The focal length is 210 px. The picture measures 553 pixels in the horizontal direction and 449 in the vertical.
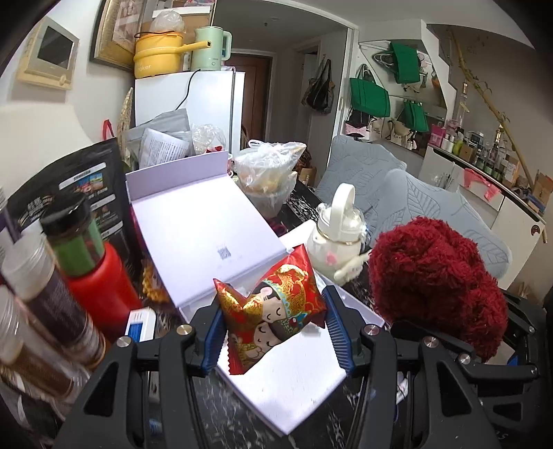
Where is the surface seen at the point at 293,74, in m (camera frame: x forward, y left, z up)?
(2.507, -0.264, 2.376)

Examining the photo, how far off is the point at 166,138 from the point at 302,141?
2.510 metres

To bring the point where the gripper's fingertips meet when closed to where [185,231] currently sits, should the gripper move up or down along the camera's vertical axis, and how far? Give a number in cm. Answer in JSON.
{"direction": "up", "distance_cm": 3.8}

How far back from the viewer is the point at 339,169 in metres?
0.937

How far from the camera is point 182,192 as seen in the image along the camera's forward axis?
1.248ft

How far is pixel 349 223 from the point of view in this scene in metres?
0.320

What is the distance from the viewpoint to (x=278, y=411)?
0.204 metres

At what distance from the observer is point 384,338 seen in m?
0.069

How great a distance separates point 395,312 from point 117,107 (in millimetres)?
1061

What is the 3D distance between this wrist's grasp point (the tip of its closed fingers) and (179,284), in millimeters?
212

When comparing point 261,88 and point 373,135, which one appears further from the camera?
point 261,88

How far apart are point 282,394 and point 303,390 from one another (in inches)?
1.18

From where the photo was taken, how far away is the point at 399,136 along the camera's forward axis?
1.954 meters

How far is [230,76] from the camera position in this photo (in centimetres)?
74.4

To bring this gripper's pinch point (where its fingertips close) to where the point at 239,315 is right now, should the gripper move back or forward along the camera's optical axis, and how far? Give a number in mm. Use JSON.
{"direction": "back", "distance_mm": 45}

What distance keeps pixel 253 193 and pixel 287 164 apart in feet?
0.346

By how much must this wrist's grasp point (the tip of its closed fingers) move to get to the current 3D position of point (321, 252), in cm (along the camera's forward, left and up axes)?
(21.1, -7.5, 0.4)

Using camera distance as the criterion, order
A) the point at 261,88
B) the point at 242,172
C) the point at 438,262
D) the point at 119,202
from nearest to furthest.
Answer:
the point at 438,262 → the point at 119,202 → the point at 242,172 → the point at 261,88

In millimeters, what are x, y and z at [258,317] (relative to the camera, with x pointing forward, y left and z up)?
(87, 7, -36)

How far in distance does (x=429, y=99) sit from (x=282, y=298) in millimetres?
3089

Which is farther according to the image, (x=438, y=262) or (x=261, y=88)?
(x=261, y=88)

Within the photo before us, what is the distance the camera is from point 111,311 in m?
0.197

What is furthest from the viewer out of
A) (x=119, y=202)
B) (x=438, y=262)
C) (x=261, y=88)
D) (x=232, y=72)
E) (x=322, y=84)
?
(x=261, y=88)

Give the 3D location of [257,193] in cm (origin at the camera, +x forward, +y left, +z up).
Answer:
(50.6, 4.3, 9.7)

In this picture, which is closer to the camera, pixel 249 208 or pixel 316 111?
pixel 249 208

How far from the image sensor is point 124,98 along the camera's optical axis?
0.639 meters

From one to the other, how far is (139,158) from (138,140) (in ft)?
0.166
